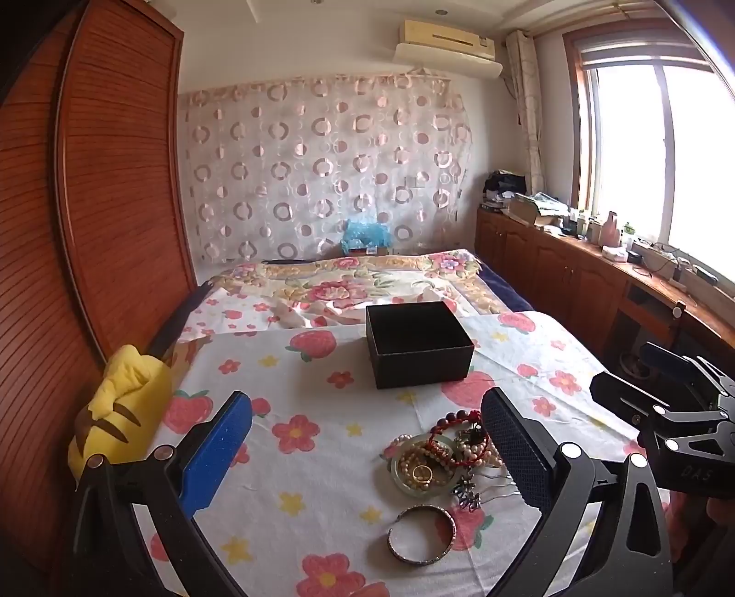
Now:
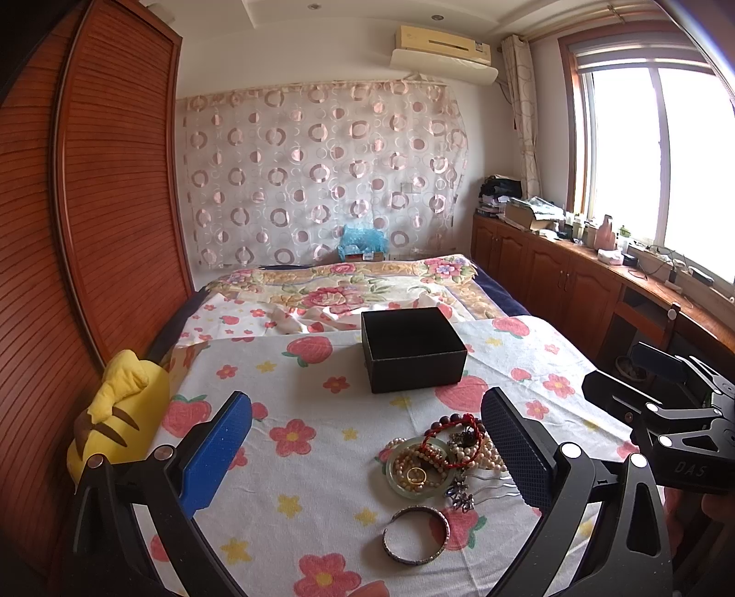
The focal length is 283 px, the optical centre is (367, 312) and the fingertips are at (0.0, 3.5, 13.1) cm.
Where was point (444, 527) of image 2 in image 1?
[451, 526]
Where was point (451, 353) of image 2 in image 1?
[457, 348]
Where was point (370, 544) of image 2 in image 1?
[375, 544]
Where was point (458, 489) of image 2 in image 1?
[464, 488]
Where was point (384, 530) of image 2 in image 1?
[389, 529]
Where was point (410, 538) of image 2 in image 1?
[415, 538]
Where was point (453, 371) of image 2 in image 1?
[460, 367]
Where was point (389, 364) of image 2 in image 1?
[394, 359]
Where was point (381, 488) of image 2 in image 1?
[386, 486]
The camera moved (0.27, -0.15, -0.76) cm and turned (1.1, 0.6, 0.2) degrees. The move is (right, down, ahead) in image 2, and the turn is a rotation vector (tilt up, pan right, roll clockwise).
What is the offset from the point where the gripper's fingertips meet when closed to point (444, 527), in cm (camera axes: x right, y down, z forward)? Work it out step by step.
In image 1: (451, 526)
Lens distortion: too large to triangulate
Depth by eye ≈ 19.1 cm
Right of the camera ≈ 6.9 cm
Down from the camera ≈ 19.1 cm
Offset = (right, down, depth) - fingertips = (6.9, 19.1, 19.1) - (0.0, 3.5, 13.1) = (6.9, 15.6, 6.0) cm
Between the fingers? no
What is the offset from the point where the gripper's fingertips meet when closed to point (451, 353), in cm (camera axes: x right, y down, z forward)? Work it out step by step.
In image 1: (457, 348)
Lens distortion: small
Without the rotation = (457, 348) rotated by (-1.1, -0.6, -0.2) degrees = (454, 353)
Disparity in x = 454 - 451 = 3 px, too small to triangulate
Depth by eye ≈ 34.7 cm
Right of the camera ≈ 10.7 cm
Down from the camera ≈ 5.3 cm
Offset = (right, down, depth) - fingertips = (10.7, 5.3, 34.7) - (0.0, 3.5, 13.1) = (10.7, 1.8, 21.6) cm
Between the fingers? no
